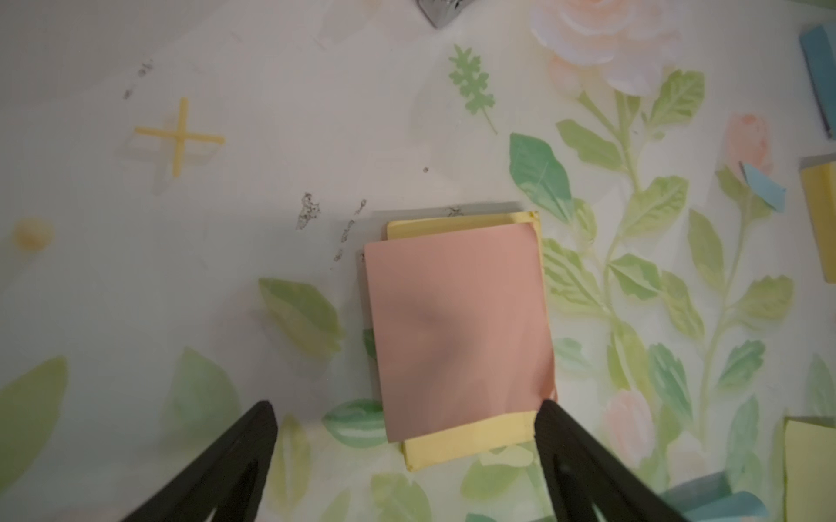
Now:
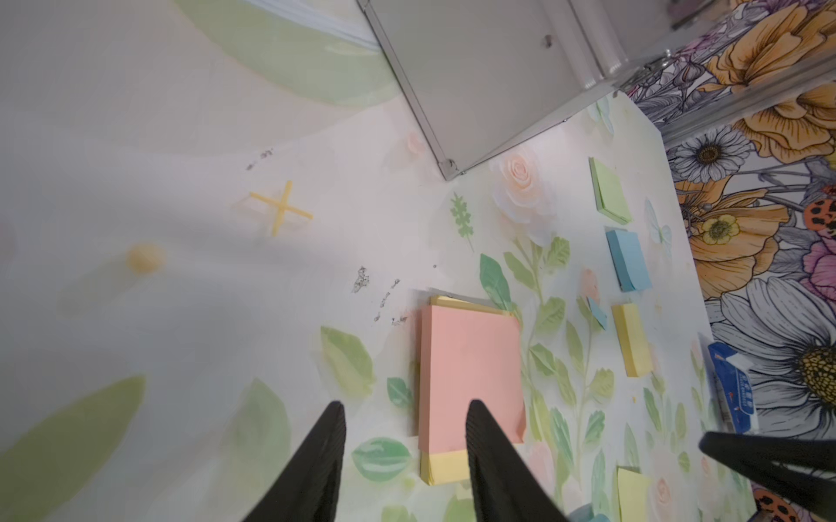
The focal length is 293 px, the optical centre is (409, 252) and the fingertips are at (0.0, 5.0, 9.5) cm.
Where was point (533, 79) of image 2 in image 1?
out of view
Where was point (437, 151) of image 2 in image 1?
out of view
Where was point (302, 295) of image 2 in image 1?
[229, 245]
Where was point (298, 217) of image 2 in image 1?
[205, 145]
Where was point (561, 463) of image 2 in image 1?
[668, 417]
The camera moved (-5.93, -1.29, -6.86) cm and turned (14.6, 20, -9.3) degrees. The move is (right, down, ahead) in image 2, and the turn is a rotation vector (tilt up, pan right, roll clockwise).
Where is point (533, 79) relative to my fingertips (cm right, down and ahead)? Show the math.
Same point in image 1: out of view, so can't triangulate
Depth by eye ~ 16.7 cm
Right of the camera ~ 7.1 cm
Down from the camera ~ -9.2 cm
Offset = (right, down, depth) - fingertips = (7.1, -9.2, 16.7) - (0.0, 5.0, 9.5) = (7.1, -14.2, 7.2) cm
If I closed now, would that point be between the fingertips? no
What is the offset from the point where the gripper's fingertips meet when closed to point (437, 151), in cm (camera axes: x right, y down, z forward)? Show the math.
Same point in image 1: out of view, so can't triangulate
Depth by eye ~ 23.6 cm
Right of the camera ~ 2.3 cm
Down from the camera ~ -7.6 cm
Offset = (right, down, depth) - fingertips = (2.3, -7.6, 23.6) - (0.0, 5.0, 9.5) = (2.3, -12.6, 14.1) cm
If I closed now, would that point be between the fingertips? no
